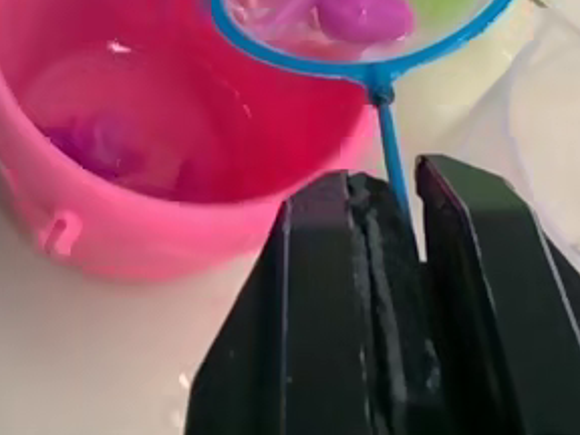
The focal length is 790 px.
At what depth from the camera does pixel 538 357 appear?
0.061 m

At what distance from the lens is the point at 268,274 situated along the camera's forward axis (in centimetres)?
7.0

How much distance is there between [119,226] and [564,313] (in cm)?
13.2

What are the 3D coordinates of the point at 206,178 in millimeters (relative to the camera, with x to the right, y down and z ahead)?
(-26, -13, 256)

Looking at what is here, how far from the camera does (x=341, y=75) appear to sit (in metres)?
0.170

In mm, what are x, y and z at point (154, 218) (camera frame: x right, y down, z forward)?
(-31, 0, 183)

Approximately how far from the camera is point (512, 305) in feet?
0.208

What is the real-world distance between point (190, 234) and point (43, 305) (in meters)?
0.081

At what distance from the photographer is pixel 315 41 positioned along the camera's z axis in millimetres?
179

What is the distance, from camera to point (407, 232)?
7.8 cm

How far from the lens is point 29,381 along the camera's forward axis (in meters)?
0.236

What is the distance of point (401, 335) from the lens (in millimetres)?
66

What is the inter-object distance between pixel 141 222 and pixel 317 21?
61 mm

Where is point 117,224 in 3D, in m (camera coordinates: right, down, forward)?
(-0.038, 0.001, 0.181)

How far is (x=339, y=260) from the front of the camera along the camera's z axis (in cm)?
6.9
